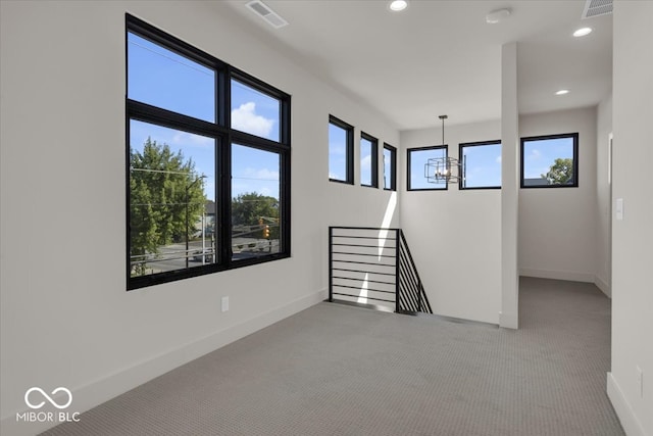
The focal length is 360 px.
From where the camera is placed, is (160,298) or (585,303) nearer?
(160,298)

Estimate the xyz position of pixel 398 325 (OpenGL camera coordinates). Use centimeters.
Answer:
(71, -106, -356)

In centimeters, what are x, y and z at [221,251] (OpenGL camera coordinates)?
(-91, -29, -312)

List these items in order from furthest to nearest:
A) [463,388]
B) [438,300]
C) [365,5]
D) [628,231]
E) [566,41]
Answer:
[438,300], [566,41], [365,5], [463,388], [628,231]

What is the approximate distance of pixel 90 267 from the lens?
6.96 feet

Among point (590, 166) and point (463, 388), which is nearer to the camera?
point (463, 388)

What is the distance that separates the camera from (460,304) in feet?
21.7

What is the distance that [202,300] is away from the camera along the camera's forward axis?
2873 mm

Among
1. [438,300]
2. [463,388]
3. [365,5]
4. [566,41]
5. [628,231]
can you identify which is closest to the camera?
[628,231]

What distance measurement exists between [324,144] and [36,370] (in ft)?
11.7

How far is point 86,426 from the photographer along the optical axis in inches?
75.7

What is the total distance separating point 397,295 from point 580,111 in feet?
14.8

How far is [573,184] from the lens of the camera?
582 cm

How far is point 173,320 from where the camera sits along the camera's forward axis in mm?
2639

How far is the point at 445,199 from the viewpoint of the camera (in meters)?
6.89

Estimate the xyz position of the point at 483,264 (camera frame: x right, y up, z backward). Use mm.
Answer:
(2807, -841, -6445)

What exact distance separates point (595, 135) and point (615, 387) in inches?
196

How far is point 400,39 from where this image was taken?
11.2 feet

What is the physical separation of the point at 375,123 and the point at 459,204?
87.4 inches

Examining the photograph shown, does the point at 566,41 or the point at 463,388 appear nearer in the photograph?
the point at 463,388

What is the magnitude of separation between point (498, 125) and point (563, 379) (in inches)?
200

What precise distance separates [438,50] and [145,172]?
9.83 ft

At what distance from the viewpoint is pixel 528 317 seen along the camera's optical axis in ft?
12.6
